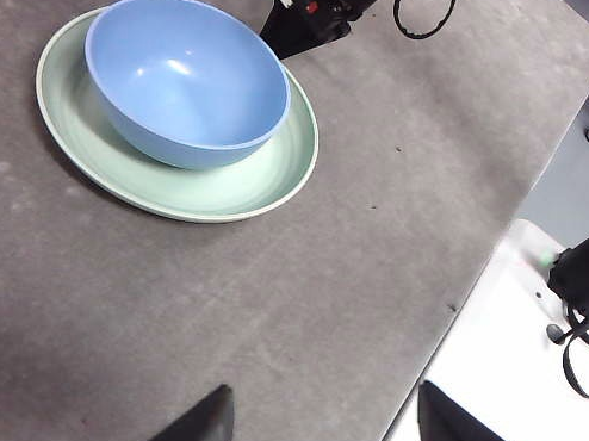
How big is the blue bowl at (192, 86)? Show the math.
Physical size ≈ 13.0 cm
Edge pixels: (111, 7), (255, 150)
Size in the image = √((255 - 111)² + (150 - 7)²) = 203 px
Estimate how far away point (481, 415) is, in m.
0.399
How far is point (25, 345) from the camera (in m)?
0.298
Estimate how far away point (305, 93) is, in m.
0.489
